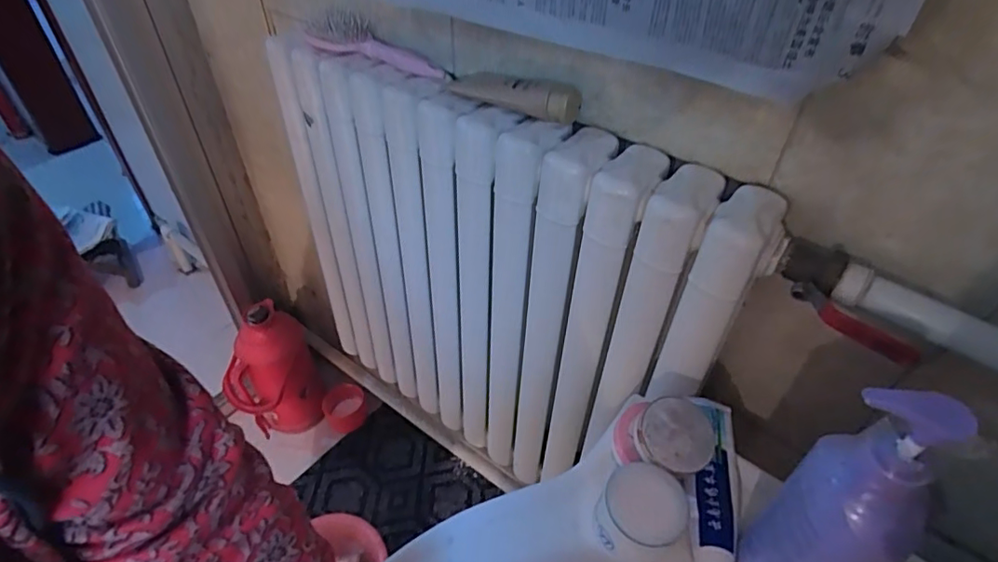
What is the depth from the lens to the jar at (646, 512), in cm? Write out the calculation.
Opposite edges: (641, 462), (641, 561)
True span across the line of sight ≈ 9.1 cm
Apparent span = 561 - 462 = 99 px
Focal length ≈ 540 px
Depth = focal length * true span / apparent span = 540 * 9.1 / 99 = 49.6 cm
